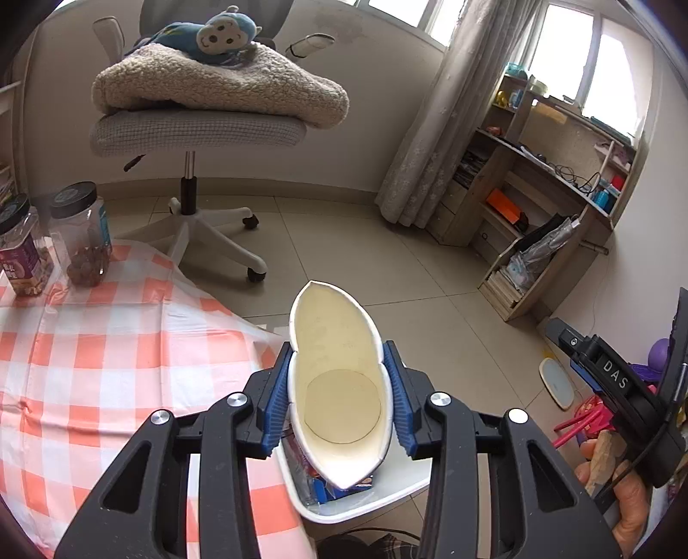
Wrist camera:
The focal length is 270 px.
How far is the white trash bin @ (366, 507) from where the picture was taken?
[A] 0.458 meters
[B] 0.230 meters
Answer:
B
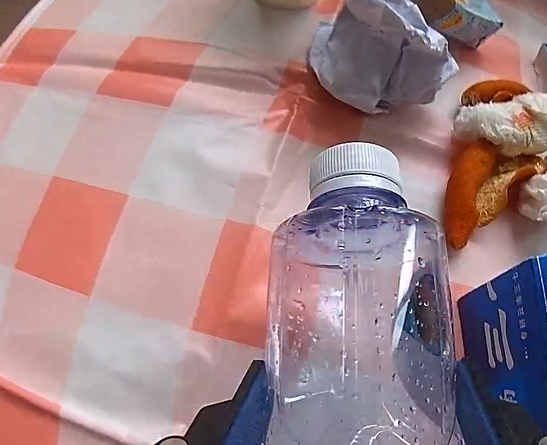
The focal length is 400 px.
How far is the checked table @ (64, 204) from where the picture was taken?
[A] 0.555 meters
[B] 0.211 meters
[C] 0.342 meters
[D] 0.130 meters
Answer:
B
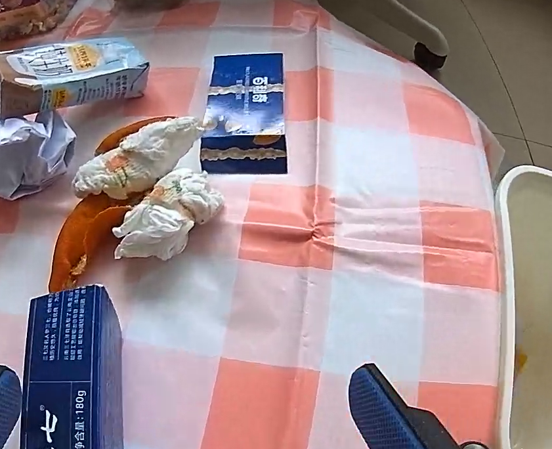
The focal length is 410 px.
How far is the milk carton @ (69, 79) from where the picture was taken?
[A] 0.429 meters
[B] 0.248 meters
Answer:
B
